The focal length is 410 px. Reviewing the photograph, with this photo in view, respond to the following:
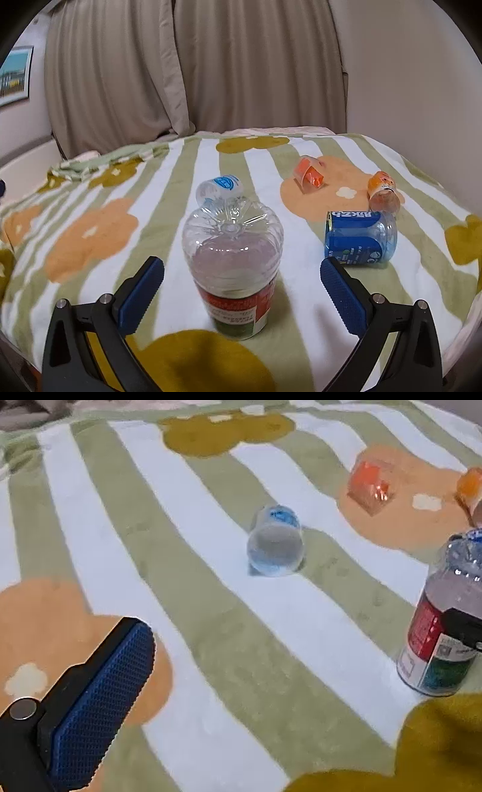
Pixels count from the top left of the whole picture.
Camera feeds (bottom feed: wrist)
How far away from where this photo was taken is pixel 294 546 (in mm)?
432

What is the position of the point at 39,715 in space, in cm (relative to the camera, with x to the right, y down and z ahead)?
(-4.4, 2.7, 7.9)

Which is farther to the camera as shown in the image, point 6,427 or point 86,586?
point 6,427

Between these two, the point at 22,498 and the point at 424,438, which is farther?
the point at 424,438

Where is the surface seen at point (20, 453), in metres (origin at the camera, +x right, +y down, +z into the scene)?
(-0.407, -0.225, 0.631)

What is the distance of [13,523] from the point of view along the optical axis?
523mm

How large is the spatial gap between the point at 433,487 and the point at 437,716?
0.404 m

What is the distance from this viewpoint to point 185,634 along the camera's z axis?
0.379m

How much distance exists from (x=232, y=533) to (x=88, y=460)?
0.303 m

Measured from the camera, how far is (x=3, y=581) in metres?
0.436

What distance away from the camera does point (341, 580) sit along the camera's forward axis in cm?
42.9

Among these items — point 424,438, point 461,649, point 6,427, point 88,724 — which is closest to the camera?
point 88,724

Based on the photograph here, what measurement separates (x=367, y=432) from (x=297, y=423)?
0.128 m

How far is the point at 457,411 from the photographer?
900mm

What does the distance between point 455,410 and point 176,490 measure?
0.814 metres

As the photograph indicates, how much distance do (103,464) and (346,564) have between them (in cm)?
40.9

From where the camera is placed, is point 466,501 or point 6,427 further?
point 6,427

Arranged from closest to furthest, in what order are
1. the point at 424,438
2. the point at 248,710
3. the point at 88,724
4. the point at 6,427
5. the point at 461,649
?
the point at 88,724, the point at 461,649, the point at 248,710, the point at 424,438, the point at 6,427

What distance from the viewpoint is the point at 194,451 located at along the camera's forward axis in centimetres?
62.2

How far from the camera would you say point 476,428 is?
684 mm

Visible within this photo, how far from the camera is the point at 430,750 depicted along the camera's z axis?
27.2 centimetres

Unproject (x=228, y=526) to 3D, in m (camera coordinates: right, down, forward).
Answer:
(-0.017, -0.086, 0.514)

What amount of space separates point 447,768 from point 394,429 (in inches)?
23.54
